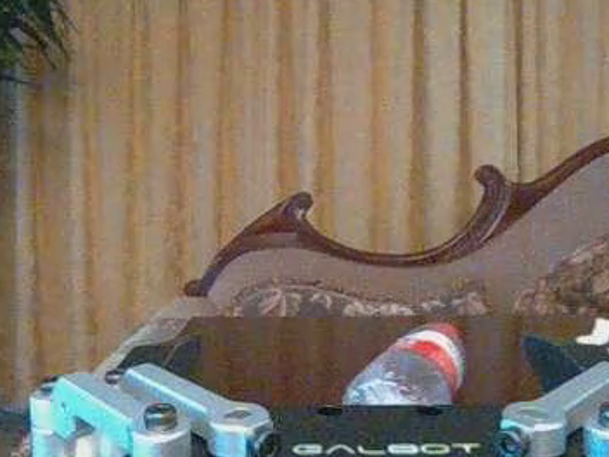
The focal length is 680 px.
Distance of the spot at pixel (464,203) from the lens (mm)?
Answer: 2487
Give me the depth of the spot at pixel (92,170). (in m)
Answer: 2.554
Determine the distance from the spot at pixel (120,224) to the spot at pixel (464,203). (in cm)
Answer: 128.5
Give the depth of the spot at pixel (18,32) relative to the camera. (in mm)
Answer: 2189
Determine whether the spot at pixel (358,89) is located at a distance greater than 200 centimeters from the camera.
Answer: Yep
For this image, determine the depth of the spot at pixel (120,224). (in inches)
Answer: 101.7
